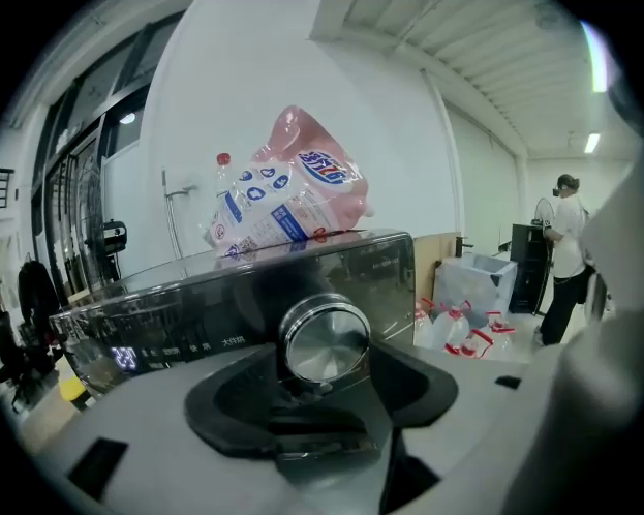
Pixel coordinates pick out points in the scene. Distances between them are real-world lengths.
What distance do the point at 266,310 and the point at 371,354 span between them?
0.072m

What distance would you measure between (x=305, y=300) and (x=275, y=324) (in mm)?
28

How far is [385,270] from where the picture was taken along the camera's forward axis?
124mm

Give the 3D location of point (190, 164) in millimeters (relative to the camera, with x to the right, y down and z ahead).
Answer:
(-700, -503, 621)

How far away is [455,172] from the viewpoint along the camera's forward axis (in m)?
1.051

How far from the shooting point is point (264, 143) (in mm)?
703

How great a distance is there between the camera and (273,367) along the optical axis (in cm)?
7.9

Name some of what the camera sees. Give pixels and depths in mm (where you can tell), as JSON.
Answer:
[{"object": "person", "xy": [562, 266]}, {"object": "round metal dial", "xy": [325, 340], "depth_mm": 91}]

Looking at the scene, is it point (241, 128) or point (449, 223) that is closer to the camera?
point (241, 128)

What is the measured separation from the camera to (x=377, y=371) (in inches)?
2.94

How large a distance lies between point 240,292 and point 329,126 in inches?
41.06

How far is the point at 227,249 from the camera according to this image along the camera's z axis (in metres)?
0.176

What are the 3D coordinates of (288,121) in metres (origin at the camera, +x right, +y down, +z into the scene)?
(-0.046, -0.190, 0.177)

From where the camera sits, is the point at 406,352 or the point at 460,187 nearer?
the point at 406,352

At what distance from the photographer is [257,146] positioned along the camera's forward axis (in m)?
0.699

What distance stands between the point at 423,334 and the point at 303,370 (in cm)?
84.7

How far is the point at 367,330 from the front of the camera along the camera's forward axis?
108 millimetres

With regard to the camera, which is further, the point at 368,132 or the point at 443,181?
the point at 443,181
